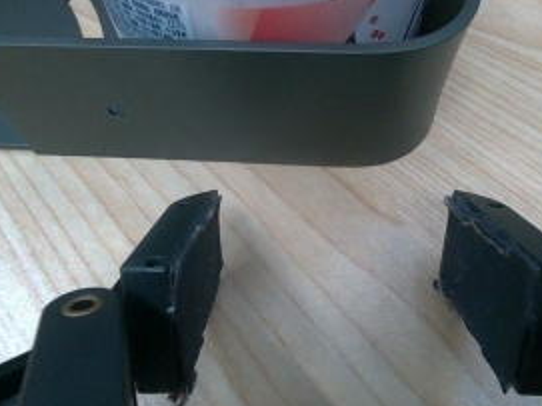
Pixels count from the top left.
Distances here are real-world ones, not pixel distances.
As the crow flies, pixel (403,107) to pixel (475,273) is 46 mm.
From where the picture was taken, the jar near (247,5) is about 87 mm away.
Between pixel (193,331) and pixel (403,107), the one closer to the camera is pixel (193,331).
Relative to the camera, pixel (475,273) sits at a depth of 77 mm.
